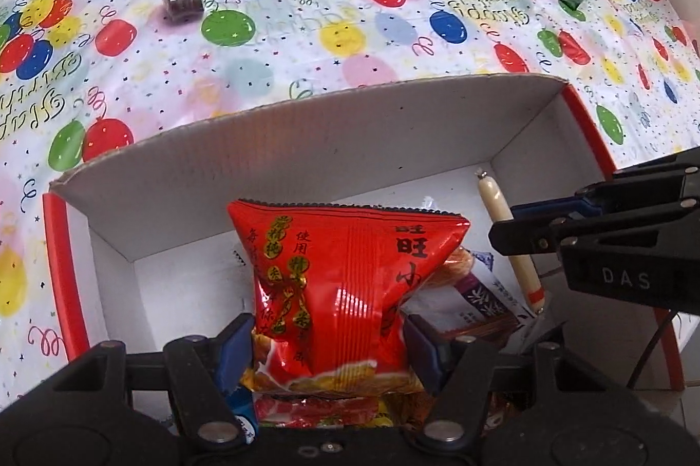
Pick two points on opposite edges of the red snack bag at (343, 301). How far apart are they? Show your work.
True size ≈ 7.5 cm
Opposite edges: (338, 396), (349, 206)
Size in pixels = sqrt((349 - 338)^2 + (396 - 206)^2) = 190 px
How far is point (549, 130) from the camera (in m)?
0.21
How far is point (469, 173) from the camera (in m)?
0.28
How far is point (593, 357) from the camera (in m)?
0.21
